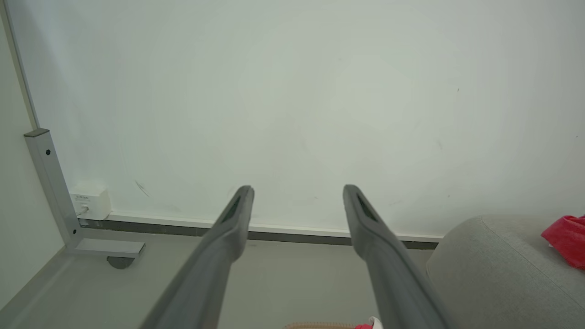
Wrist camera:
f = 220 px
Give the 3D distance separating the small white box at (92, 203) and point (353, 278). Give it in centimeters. approximately 83.7 centimetres
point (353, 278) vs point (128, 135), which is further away point (353, 278)
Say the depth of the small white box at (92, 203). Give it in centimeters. approximately 63.0 centimetres
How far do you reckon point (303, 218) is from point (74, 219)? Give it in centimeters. approximately 64.8 centimetres
